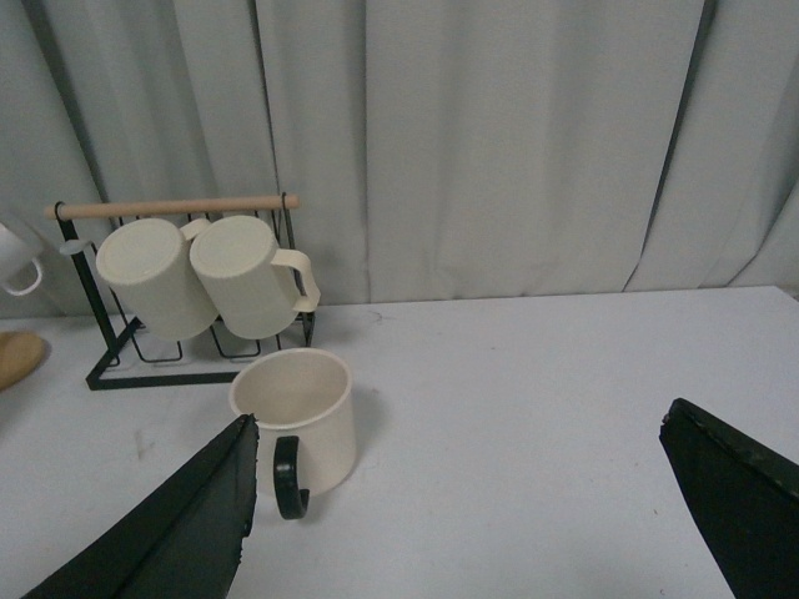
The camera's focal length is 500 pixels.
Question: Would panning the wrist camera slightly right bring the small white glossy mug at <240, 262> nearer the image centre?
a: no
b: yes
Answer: a: no

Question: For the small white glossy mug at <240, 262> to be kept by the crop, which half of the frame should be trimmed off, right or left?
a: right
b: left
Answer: a: right

